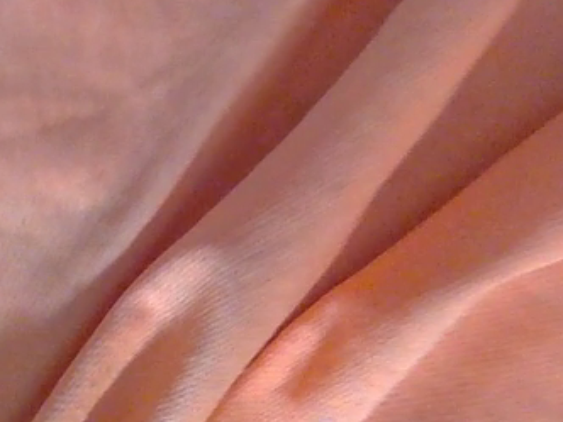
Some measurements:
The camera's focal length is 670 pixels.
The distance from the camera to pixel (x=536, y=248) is 15.8 centimeters.
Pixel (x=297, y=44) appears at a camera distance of 17.1 centimeters.
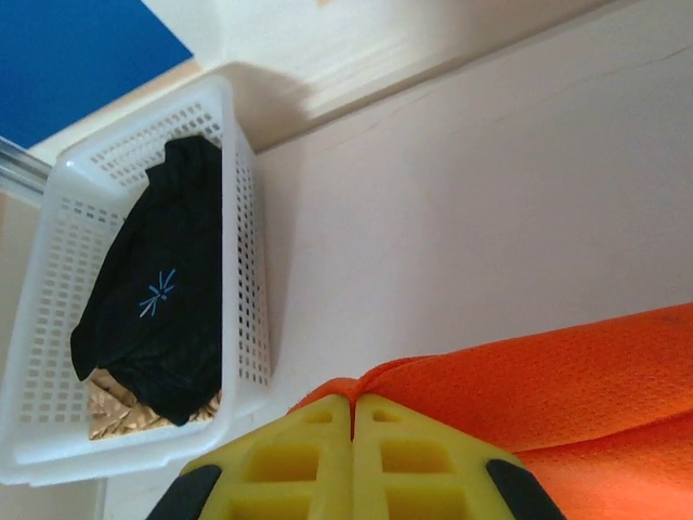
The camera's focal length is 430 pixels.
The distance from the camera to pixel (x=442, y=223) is 37.8 centimeters.
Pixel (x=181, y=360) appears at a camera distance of 35.6 centimeters.
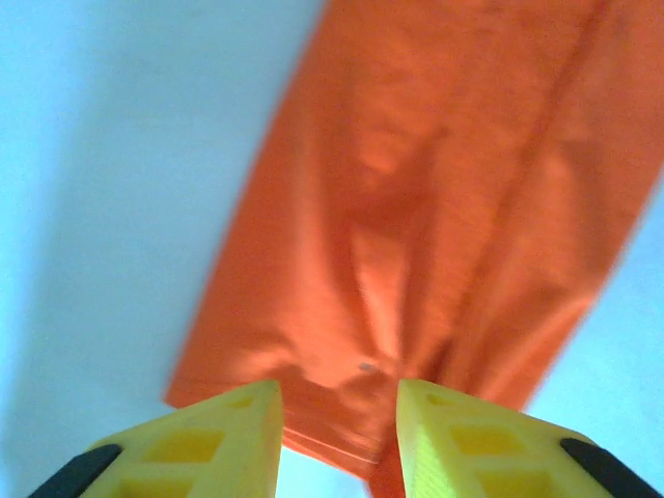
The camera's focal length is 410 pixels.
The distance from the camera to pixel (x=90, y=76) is 23.3 centimeters.
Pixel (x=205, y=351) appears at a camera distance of 24.8 centimeters.
